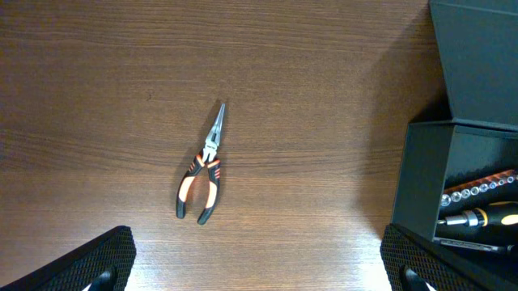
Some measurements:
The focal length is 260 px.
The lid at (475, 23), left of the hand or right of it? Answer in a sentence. From the hand's current position, the lid at (475, 23) is to the right.
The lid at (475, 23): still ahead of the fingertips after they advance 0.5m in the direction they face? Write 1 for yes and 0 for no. 0
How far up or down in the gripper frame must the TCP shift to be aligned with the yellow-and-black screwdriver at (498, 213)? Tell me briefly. Move 0.166m down.
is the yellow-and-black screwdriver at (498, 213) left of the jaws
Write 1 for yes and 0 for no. 0
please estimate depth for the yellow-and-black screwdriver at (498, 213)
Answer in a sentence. From the lens, the yellow-and-black screwdriver at (498, 213) is about 0.353m away.
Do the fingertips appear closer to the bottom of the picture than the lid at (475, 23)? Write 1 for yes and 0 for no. 1.
